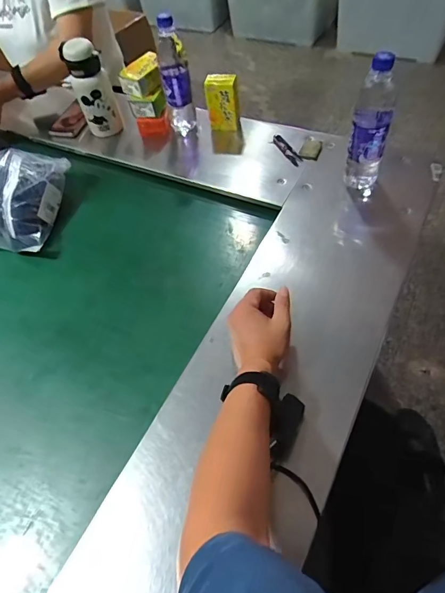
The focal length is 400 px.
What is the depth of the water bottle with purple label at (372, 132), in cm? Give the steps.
Edges: (389, 51), (354, 190)
True size ≈ 25.0 cm
Apparent size = sqrt((389 - 354)^2 + (190 - 51)^2) = 143 px
Depth = focal length * true size / apparent size = 400 * 25.0 / 143 = 69.9 cm
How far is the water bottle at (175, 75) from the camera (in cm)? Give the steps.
Edges: (164, 12), (185, 136)
True size ≈ 27.5 cm
Apparent size = sqrt((185 - 164)^2 + (136 - 12)^2) = 126 px
Depth = focal length * true size / apparent size = 400 * 27.5 / 126 = 87.3 cm
